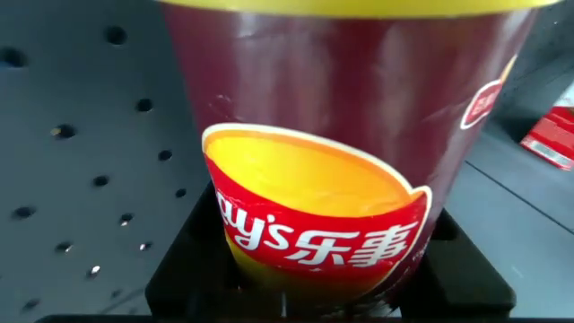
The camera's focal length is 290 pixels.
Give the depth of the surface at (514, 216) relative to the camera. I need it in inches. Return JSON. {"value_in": 9.4}
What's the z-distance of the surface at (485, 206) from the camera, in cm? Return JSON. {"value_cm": 24.4}
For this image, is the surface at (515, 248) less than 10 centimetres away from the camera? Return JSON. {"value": false}
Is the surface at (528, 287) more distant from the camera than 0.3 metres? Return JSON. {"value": false}
